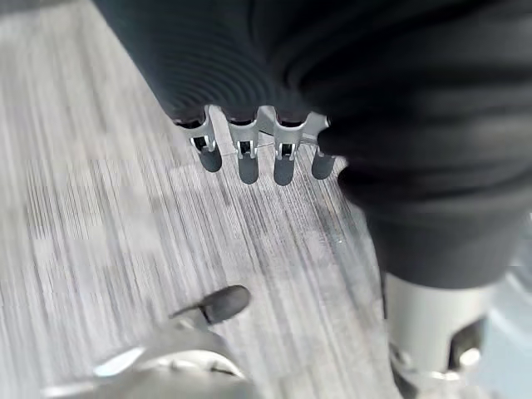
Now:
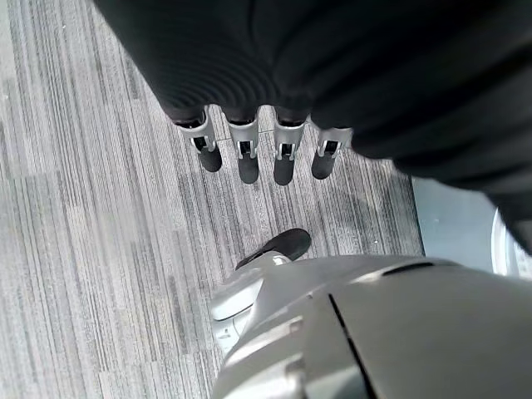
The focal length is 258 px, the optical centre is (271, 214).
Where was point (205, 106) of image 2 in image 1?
on the gripper
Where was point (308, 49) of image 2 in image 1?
on the gripper
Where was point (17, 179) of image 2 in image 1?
out of view
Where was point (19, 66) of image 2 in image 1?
out of view
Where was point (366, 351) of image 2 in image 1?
moved
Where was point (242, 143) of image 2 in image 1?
on the gripper
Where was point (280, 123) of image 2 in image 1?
on the gripper
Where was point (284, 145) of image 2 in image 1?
on the gripper
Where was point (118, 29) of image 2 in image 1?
on the gripper
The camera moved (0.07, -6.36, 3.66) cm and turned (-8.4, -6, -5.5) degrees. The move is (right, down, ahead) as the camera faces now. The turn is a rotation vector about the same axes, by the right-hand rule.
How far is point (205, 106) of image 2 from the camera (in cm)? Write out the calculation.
In image 1: it moves with the camera, so can't triangulate
Estimated depth: about 11.1 cm
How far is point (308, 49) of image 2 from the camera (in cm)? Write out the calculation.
In image 1: it moves with the camera, so can't triangulate
Estimated depth: about 6.5 cm
